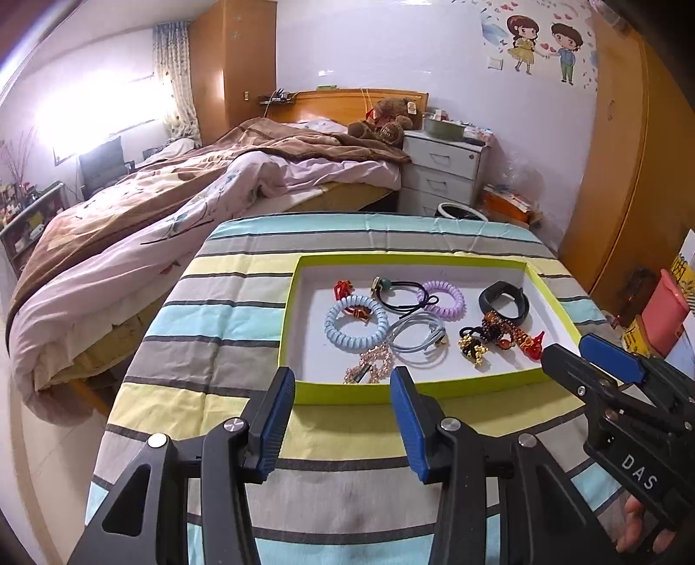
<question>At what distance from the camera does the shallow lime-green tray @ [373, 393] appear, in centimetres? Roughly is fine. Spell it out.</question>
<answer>Seventeen centimetres</answer>
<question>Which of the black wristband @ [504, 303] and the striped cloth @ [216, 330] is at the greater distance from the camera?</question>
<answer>The black wristband</answer>
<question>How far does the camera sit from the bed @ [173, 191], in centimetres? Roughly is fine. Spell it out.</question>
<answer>Sixty-nine centimetres</answer>
